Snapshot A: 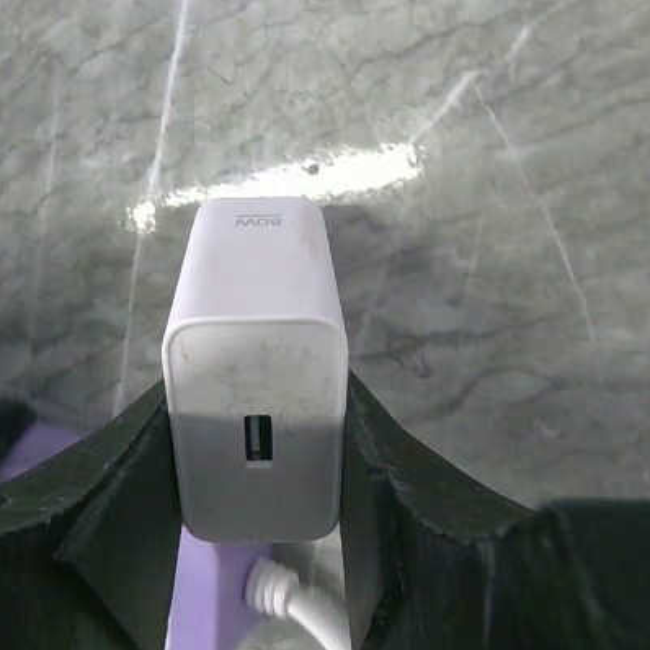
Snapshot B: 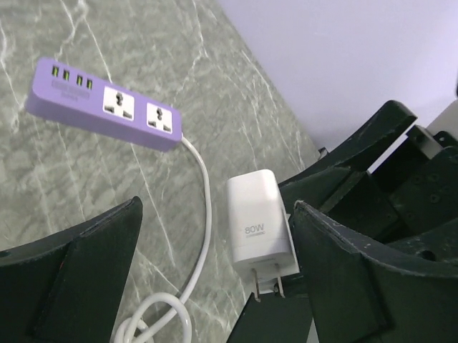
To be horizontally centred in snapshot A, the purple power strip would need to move right.
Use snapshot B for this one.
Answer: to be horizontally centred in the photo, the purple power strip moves right.
